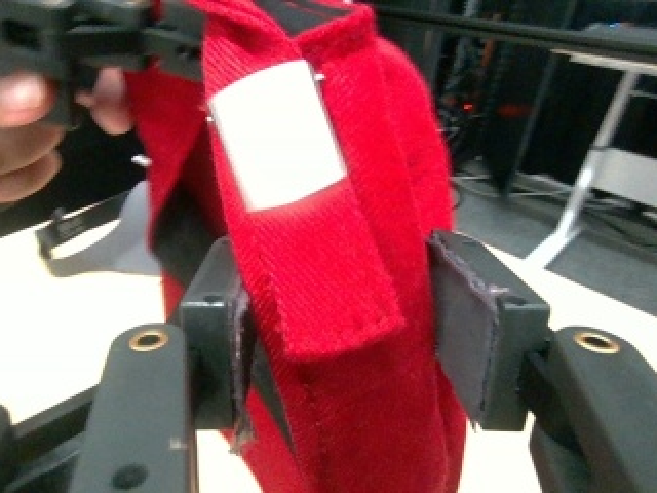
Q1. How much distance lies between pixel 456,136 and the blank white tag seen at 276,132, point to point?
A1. 82.5 inches.

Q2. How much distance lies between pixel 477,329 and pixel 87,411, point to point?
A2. 2.5 inches.

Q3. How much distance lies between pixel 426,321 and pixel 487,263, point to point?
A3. 0.8 inches.

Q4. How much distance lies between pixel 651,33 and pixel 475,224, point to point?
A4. 32.4 inches.

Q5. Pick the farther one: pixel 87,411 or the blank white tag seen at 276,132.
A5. The blank white tag seen at 276,132.

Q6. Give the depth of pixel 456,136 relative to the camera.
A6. 80.8 inches.

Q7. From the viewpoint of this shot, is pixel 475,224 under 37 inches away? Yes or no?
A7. No.

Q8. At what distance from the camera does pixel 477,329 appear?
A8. 3.1 inches.

